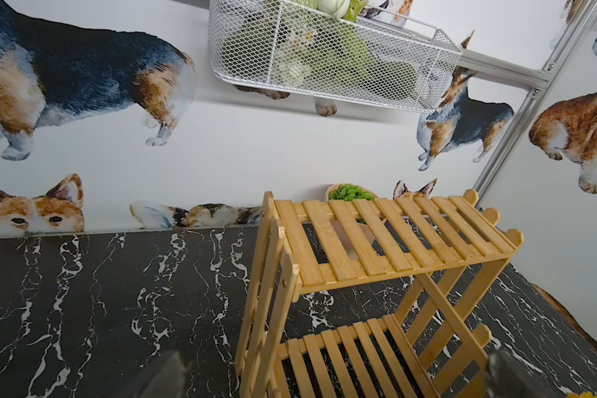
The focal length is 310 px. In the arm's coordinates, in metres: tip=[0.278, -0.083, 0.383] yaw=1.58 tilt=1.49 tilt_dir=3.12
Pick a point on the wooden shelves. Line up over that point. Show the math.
Wooden shelves: pixel (386, 239)
Spot straight below the gripper: below the image
Gap right in the image ≈ 0.078 m
Gap up in the image ≈ 0.182 m
Image right, in the arm's axes = (cos(yaw), sin(yaw)) = (cos(1.58), sin(1.58)) = (-0.009, 1.000)
Image up, in the arm's axes = (-sin(yaw), cos(yaw)) = (-1.000, -0.009)
Move = gap right * image right + gap up * image up = 0.078 * (-0.009, 1.000) + 0.182 * (-1.000, -0.009) = (-0.183, 0.076) m
Goal = tip + move = (0.278, -0.083) + (-0.183, 0.076) = (0.095, -0.007) m
Distance to move = sqrt((-0.183)^2 + 0.076^2) = 0.198 m
Already lined up (within 0.02 m)? 0.198 >= 0.02, so no
